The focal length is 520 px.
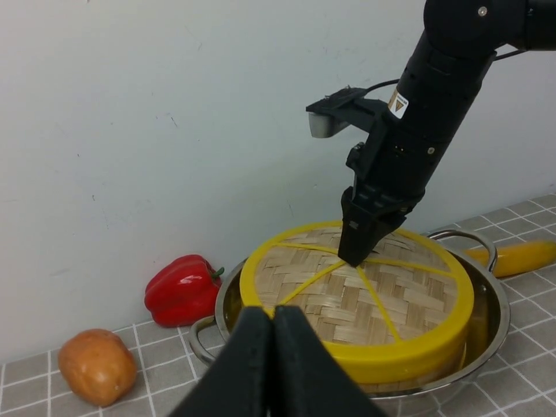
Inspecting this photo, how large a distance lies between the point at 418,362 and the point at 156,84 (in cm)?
36.5

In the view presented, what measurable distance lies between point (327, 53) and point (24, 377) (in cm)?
48.9

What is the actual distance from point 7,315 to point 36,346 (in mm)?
53

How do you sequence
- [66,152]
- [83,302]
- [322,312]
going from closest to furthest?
[322,312], [66,152], [83,302]

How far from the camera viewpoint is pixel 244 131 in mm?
601

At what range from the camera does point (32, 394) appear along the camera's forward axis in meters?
0.525

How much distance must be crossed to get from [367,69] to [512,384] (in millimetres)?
376

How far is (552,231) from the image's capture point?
2.490 feet

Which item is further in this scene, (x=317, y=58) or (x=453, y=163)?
(x=453, y=163)

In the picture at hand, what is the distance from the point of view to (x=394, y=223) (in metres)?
0.453

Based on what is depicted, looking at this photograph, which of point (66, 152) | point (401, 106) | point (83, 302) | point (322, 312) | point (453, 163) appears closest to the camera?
point (401, 106)

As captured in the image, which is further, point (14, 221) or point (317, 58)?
point (317, 58)

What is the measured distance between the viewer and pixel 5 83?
0.479 metres

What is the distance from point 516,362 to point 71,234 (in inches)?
18.75

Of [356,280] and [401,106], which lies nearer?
[401,106]

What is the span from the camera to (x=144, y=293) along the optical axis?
2.052 ft

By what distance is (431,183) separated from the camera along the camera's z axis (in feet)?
2.461

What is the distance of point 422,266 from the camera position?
51.4 cm

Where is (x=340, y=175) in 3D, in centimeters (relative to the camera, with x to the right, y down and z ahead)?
(8.1, -4.3, 68.2)

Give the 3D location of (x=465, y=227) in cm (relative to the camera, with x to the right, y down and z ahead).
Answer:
(27.6, 2.9, 78.4)

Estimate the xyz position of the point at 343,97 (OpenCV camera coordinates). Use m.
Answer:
(0.055, -0.093, 0.440)

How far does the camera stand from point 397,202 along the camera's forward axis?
1.400ft

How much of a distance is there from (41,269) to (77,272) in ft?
0.123
